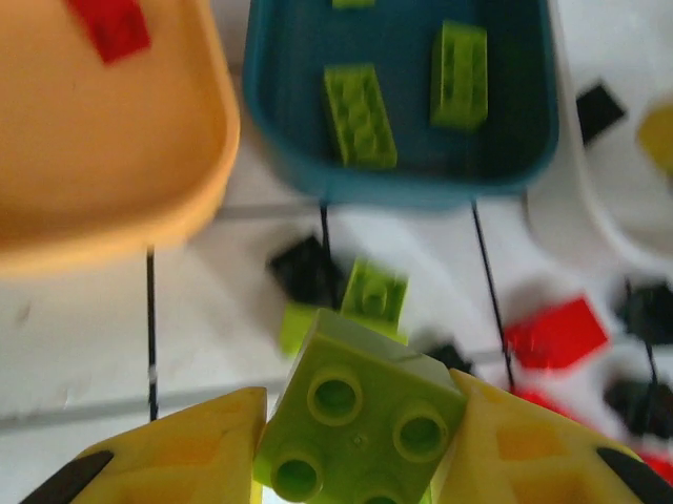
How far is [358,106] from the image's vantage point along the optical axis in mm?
247

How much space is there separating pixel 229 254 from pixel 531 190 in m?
0.193

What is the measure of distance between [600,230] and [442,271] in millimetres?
86

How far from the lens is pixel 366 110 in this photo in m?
0.248

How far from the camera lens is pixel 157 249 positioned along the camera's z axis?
0.753ft

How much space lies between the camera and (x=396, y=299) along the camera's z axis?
22.3 centimetres

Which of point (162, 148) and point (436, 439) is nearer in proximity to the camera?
point (436, 439)

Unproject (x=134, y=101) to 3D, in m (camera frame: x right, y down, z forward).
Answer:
(-0.120, -0.092, 0.246)

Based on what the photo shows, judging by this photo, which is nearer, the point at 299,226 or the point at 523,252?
the point at 299,226

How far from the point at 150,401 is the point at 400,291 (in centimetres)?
14.0

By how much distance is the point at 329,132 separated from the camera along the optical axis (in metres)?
0.255

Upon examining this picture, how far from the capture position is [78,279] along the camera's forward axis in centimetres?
21.8

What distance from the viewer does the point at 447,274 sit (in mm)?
255

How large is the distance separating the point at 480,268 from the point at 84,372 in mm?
229

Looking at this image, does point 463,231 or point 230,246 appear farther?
point 463,231

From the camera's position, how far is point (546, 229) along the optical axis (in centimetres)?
25.6

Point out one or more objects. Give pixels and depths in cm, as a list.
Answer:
- dark teal tub [400,191]: 19.8 cm

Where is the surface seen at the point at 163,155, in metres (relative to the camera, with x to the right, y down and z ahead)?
(-0.099, -0.057, 0.241)
